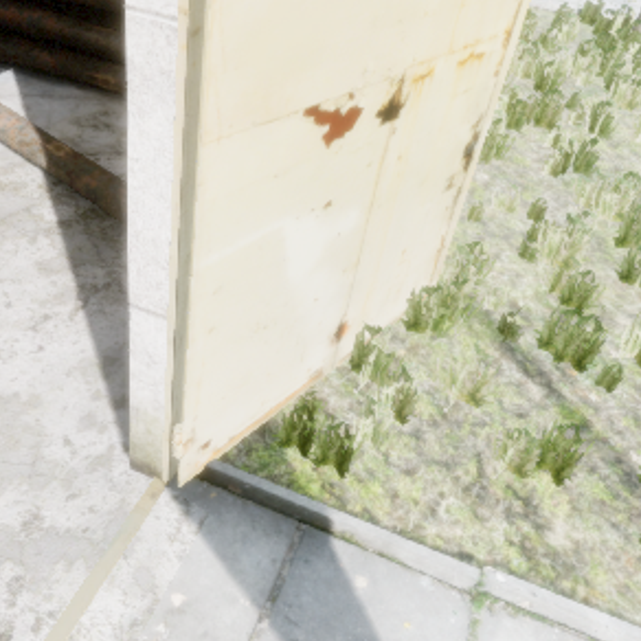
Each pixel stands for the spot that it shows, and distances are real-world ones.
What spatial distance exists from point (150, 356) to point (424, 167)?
206cm

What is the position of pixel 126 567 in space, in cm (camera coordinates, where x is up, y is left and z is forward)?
(-123, 98, 349)

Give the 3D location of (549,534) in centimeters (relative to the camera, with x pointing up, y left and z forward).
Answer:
(-123, -131, 420)

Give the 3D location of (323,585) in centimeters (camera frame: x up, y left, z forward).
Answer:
(-137, -1, 369)

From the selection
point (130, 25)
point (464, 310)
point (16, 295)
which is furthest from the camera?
point (464, 310)

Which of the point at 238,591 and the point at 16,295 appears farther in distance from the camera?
the point at 16,295

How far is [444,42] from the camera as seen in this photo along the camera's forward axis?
3.68 m

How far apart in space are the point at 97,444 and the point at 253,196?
188 centimetres

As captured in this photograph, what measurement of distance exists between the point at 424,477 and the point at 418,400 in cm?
55

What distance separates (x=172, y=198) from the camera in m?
2.74

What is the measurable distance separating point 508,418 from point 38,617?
3.16 metres

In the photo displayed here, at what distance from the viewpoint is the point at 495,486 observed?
441 cm

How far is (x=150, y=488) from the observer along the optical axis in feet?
12.5

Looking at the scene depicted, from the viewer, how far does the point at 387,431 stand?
14.9 feet

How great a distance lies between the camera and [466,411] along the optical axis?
192 inches

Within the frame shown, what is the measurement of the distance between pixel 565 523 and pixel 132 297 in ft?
9.41

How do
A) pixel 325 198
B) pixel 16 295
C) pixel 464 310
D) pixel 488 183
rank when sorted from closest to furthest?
pixel 325 198, pixel 16 295, pixel 464 310, pixel 488 183

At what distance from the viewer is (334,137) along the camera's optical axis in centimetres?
329

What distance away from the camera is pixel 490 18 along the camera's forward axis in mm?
3965

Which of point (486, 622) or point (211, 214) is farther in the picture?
point (486, 622)

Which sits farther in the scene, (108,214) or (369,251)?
(108,214)

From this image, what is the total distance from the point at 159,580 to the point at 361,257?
2.10m

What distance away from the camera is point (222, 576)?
3.63m
